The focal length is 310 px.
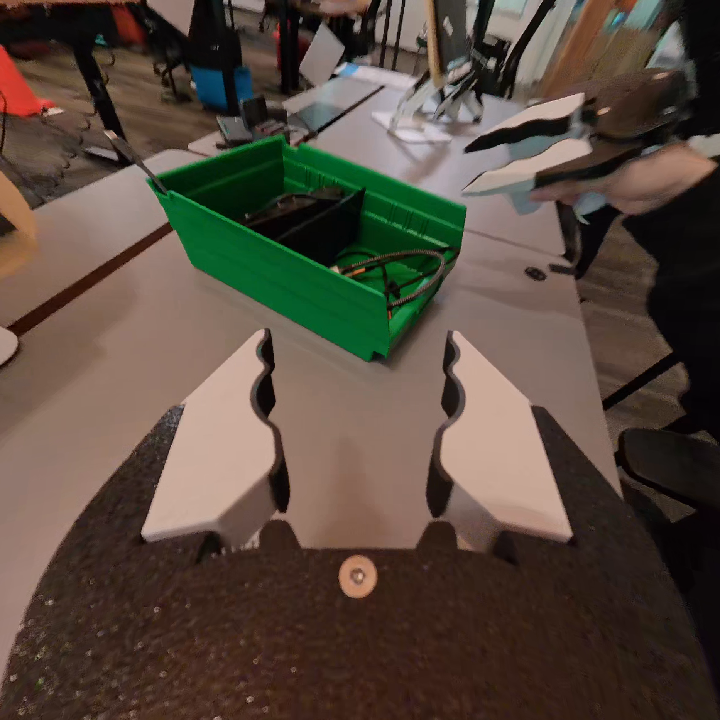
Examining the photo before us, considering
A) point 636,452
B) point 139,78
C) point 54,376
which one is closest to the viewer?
point 54,376

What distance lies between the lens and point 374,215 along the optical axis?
430 millimetres

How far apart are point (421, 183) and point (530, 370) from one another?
0.497 metres

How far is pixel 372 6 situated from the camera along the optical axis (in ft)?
11.659

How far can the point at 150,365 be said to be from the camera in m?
0.300

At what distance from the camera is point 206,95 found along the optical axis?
2766 millimetres

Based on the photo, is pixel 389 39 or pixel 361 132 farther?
pixel 389 39

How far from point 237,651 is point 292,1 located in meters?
4.504

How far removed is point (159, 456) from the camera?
0.074 meters

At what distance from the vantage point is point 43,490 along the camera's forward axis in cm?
22.4

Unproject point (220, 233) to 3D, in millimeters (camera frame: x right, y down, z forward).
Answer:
(-138, -124, 308)

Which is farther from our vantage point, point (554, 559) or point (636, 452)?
point (636, 452)

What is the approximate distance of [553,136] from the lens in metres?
0.294

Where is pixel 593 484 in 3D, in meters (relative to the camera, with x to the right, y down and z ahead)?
(0.052, 0.028, 0.069)

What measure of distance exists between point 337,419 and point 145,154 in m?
2.727

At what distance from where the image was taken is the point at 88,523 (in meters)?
0.060

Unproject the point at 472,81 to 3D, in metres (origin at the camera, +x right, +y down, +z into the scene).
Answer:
(0.341, -0.846, 0.953)

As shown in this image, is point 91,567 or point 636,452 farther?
point 636,452

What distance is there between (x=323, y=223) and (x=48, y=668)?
383 millimetres

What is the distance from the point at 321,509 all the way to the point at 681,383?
77.68 inches

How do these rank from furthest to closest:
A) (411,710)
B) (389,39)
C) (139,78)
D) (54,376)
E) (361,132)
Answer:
1. (389,39)
2. (139,78)
3. (361,132)
4. (54,376)
5. (411,710)

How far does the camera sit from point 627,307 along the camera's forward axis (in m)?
1.775

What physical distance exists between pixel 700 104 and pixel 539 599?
35.4cm
